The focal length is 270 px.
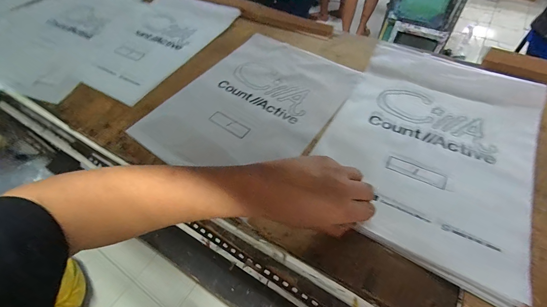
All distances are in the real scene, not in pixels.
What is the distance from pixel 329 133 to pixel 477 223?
0.220 metres

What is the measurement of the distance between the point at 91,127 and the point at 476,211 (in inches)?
23.27

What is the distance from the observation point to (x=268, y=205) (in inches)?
10.69

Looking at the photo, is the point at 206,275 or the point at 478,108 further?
the point at 206,275

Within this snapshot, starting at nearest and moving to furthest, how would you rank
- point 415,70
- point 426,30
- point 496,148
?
1. point 496,148
2. point 415,70
3. point 426,30

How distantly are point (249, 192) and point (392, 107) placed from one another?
1.008 ft

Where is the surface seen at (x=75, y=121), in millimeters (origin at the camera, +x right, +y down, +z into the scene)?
(-347, -57, 465)

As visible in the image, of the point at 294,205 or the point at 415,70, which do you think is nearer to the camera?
the point at 294,205

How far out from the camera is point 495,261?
294mm

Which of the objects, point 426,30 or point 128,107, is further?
point 426,30

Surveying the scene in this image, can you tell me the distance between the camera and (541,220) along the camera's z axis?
1.051ft

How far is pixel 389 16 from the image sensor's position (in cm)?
218.0

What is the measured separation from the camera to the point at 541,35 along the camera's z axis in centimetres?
118.4

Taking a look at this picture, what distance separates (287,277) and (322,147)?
381 millimetres

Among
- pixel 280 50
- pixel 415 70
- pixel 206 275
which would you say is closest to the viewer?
pixel 415 70

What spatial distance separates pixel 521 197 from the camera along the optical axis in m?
0.337

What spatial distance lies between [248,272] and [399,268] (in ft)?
1.341

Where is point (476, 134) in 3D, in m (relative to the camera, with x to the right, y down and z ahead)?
(0.310, -0.030, 0.402)

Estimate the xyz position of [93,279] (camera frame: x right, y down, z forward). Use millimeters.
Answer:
(-969, 681, 1441)

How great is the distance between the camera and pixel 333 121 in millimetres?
433

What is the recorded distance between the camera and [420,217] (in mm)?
332

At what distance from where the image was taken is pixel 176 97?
486 mm

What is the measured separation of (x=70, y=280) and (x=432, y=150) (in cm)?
158.9
